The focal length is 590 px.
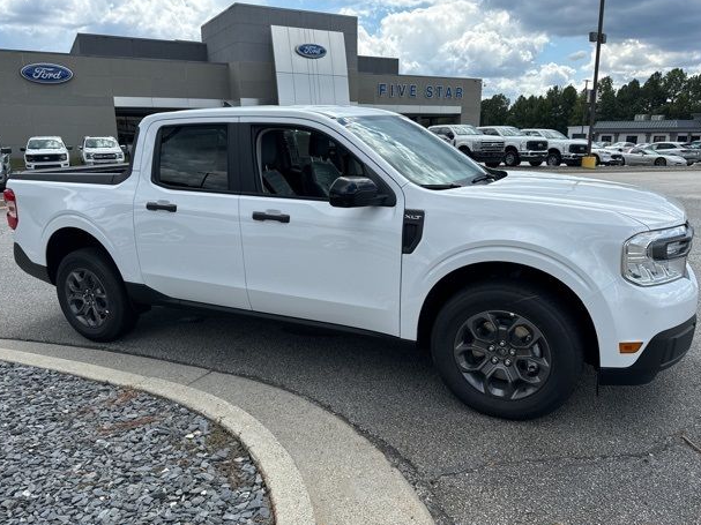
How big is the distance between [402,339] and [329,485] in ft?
3.53

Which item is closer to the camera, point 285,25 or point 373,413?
point 373,413

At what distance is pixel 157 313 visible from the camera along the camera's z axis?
19.0ft

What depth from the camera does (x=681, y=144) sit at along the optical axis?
42638 mm

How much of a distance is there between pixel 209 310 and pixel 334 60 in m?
41.0

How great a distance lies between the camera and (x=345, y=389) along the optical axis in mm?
3992

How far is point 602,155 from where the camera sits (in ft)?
110

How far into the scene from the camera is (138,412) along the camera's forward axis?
349cm

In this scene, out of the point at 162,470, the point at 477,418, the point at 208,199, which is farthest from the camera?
the point at 208,199

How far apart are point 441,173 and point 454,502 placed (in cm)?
211

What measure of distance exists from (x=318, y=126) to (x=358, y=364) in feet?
5.83

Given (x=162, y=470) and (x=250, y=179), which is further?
(x=250, y=179)

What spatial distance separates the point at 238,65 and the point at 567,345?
4070 cm

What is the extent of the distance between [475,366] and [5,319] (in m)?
4.62

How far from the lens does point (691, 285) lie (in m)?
3.31

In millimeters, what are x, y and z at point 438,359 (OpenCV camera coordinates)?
(537, 593, 3575)

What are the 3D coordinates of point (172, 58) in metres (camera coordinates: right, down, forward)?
(-13.89, -15.97, 45.86)

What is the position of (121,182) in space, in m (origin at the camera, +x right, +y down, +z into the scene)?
(-1.78, -0.62, 4.58)

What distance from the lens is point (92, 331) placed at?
493 centimetres

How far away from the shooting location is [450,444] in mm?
3259

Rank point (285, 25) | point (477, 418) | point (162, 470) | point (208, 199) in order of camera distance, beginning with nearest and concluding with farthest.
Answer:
point (162, 470) < point (477, 418) < point (208, 199) < point (285, 25)

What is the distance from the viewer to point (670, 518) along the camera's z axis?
2604mm
